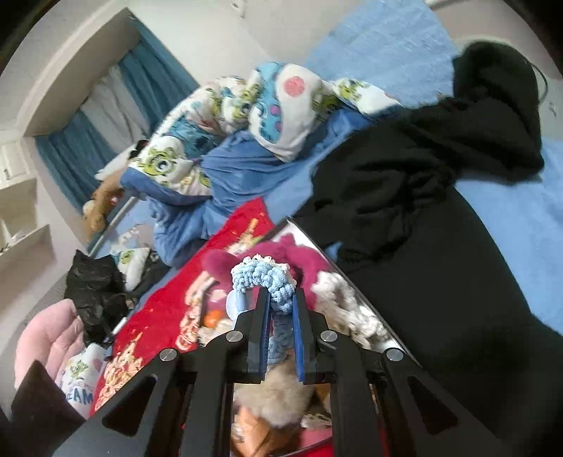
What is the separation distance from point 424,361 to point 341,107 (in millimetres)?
865

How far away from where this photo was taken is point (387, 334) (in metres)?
0.130

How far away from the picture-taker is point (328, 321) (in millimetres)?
148

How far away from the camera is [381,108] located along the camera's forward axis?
533 millimetres

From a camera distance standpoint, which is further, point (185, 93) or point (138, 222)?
point (185, 93)

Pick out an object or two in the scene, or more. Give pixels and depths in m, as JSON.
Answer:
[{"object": "blue crochet scrunchie", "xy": [262, 278], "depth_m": 0.123}]

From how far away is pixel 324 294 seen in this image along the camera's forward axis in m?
0.169

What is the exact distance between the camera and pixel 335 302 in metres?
0.165

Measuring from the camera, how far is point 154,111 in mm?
1485

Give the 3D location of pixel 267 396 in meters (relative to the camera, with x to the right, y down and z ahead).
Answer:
(-0.008, 0.103, 0.113)

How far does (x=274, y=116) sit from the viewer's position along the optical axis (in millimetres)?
686

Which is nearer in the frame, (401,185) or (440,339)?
(440,339)

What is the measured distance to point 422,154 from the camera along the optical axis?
0.679ft

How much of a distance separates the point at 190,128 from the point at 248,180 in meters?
0.442

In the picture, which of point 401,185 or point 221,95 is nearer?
point 401,185

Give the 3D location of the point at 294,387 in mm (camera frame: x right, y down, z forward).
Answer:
(9, 97, 116)

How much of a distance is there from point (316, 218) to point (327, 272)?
0.669 ft

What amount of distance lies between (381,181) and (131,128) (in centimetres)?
218.6
